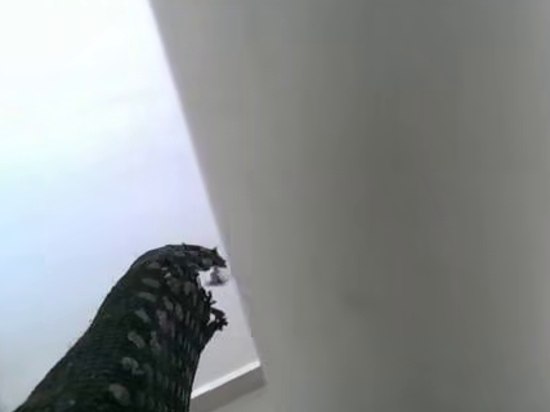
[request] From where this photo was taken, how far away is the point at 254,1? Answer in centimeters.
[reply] around 10.7 cm
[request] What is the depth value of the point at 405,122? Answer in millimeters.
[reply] around 103 mm
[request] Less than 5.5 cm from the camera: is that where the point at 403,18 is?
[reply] nope
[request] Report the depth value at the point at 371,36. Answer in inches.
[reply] around 3.9 in
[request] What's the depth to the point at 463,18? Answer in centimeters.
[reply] around 10.0 cm
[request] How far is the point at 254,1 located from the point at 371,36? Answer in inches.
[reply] around 1.0 in
